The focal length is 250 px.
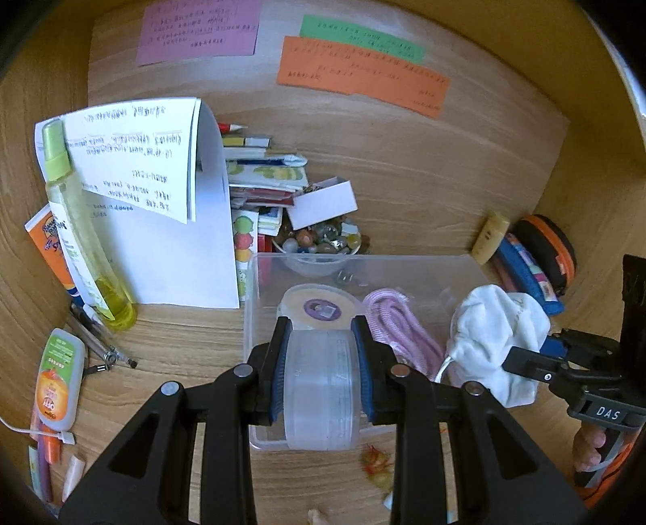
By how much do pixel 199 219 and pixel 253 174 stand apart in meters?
0.058

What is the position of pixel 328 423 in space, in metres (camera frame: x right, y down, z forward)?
(0.002, 0.062, 0.080)

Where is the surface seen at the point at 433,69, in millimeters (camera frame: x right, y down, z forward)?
(137, -237, 216)

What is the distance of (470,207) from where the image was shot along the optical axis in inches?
14.43

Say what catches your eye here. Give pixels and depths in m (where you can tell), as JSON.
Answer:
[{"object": "orange-labelled bottle", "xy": [56, 383]}, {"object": "yellow spray bottle", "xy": [81, 242]}, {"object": "cream lidded tub", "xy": [317, 309], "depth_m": 0.183}, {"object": "clear round plastic jar", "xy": [321, 387]}, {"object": "coiled pink cable", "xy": [398, 330]}, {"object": "clear plastic bin", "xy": [403, 263]}]

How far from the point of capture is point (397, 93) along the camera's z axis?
239 mm

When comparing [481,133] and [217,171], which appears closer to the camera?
[217,171]

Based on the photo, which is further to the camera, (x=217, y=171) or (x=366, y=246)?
(x=366, y=246)

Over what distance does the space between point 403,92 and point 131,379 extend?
0.429 metres

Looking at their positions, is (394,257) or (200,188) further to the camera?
(394,257)

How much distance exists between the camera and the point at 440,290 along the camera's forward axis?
300mm

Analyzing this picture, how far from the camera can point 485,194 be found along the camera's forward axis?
35.2cm

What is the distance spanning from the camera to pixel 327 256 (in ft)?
0.754

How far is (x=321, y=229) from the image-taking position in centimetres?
26.9

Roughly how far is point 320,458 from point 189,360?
14.8 cm

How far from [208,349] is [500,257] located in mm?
471

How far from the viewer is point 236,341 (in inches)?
8.93

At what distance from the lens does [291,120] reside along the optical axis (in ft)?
0.826
